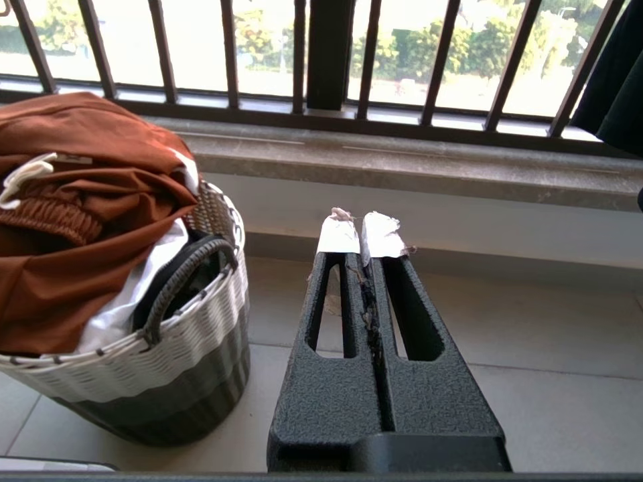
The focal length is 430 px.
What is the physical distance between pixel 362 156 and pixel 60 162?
1.790 ft

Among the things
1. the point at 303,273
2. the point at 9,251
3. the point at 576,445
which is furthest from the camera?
the point at 303,273

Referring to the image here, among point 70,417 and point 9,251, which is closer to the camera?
point 9,251

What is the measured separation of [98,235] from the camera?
1.638ft

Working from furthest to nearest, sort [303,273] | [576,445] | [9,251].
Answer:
[303,273] > [576,445] > [9,251]

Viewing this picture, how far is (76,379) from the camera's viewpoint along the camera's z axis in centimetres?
47.5

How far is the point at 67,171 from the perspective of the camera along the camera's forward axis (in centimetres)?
48.3

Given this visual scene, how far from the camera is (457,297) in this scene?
36.41 inches

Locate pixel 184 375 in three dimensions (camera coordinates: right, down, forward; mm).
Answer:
(-181, 180, 572)

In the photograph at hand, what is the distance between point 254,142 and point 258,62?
155mm

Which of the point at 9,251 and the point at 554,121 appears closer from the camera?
the point at 9,251

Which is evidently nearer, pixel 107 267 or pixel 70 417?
pixel 107 267

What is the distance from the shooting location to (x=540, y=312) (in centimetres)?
89.5

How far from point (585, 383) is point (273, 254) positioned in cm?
70.6

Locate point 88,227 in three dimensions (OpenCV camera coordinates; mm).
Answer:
(-259, -15, 480)

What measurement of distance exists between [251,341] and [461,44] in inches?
28.13

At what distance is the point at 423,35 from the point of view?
2.599ft

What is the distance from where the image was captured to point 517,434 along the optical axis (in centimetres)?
72.2

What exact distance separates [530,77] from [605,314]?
0.509 metres

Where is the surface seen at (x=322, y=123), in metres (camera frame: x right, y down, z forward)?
(0.003, -0.239, 0.885)

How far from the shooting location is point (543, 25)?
2.497ft

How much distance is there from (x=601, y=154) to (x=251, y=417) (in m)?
0.902

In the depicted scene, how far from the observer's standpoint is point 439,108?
2.881 feet
